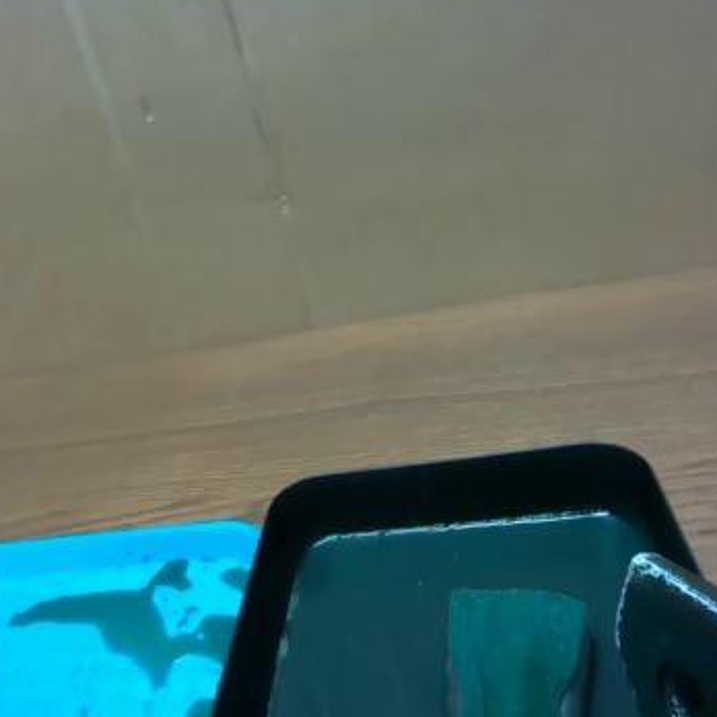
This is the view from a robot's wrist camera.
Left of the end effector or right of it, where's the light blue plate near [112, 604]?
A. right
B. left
B. left
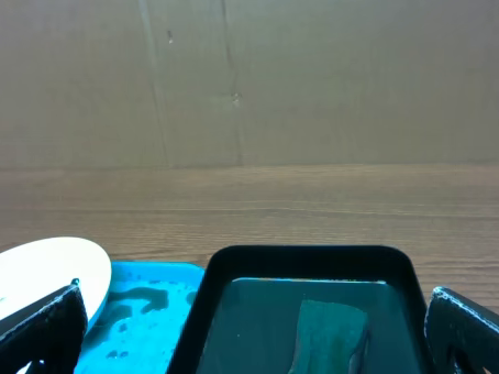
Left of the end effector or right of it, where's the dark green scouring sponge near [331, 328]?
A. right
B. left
A. right
